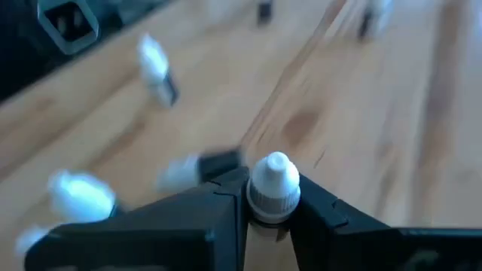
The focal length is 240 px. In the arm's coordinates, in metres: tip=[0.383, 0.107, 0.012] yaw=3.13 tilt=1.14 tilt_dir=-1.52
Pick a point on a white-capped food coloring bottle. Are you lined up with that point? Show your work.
White-capped food coloring bottle: pixel (275, 184)
Where the gripper would land if lowered vertically: (272, 207)
Error right in the picture ≈ 0.002 m
Error up in the picture ≈ -0.020 m (measured parallel to the ground, though from here the point appears above the landing spot)
Picture right, in the arm's axes = (cos(yaw), sin(yaw)) = (cos(3.13), sin(3.13)) = (-1.000, 0.012)
Picture up, in the arm's axes = (-sin(yaw), cos(yaw)) = (-0.012, -1.000)
Move = error right · picture right + error up · picture up = 0.002 · (-1.000, 0.012) + (-0.020) · (-0.012, -1.000) = (-0.002, 0.020) m
Goal = tip + move = (0.383, 0.107) + (-0.002, 0.020) = (0.381, 0.127) m
Length of the move = √((-0.002)² + 0.020²) = 0.02010 m
Lined up (within 0.02 m)? 0.02010 ≥ 0.02, so no
